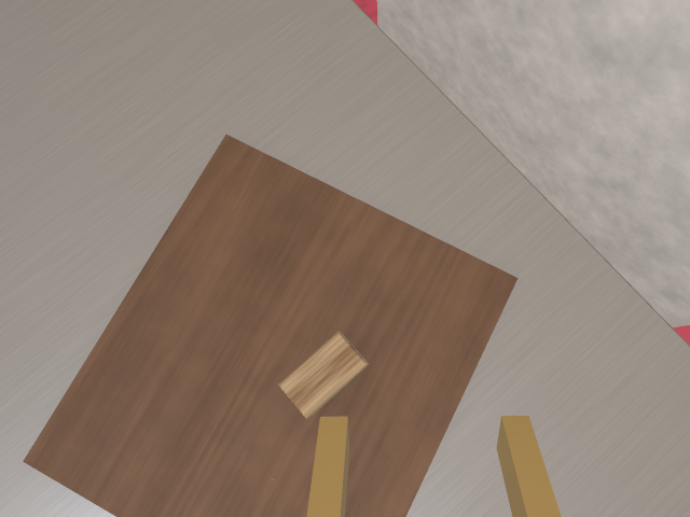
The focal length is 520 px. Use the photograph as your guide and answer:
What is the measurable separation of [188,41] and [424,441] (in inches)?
15.86

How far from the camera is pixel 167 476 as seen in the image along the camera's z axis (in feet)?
1.340

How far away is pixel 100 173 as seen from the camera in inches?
18.38

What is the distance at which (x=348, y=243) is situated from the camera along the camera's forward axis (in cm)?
43.5

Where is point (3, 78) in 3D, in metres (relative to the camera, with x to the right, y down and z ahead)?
(-0.303, -0.161, 0.493)

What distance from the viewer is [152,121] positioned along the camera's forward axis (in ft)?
1.554

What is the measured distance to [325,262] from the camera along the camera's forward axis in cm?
43.3

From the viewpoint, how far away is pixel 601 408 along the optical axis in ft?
1.293

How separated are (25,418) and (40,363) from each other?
0.139 feet

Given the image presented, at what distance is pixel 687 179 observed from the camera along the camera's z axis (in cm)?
67.7

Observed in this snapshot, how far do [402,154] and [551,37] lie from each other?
420mm

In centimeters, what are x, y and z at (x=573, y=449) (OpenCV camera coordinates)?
(17.5, 14.7, 39.0)

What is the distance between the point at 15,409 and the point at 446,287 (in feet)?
1.155

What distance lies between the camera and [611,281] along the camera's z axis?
41.3cm
